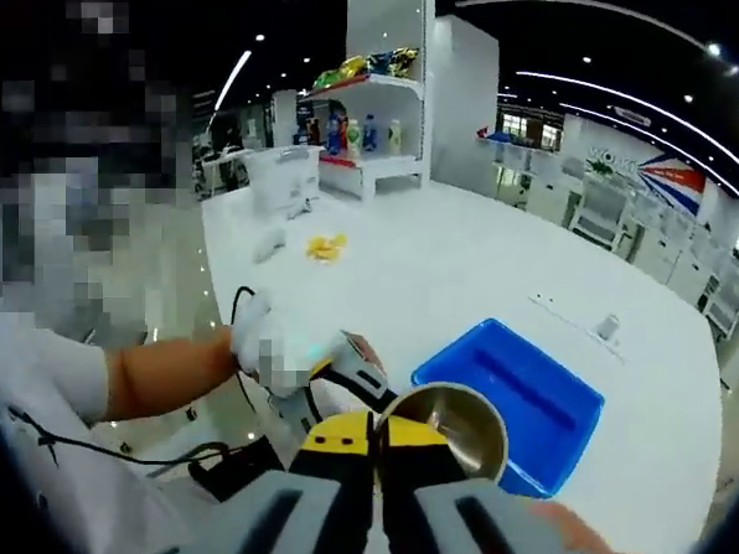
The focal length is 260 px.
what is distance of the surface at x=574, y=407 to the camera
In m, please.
Around 0.247m.
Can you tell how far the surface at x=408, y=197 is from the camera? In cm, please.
The surface at x=408, y=197 sits about 109.7cm away.
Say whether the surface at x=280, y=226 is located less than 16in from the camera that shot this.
no
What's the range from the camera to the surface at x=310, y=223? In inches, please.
34.5in or so.
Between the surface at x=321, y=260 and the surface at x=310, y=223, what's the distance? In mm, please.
Roughly 273mm.
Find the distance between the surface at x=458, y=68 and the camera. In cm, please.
Depth: 204.0cm.
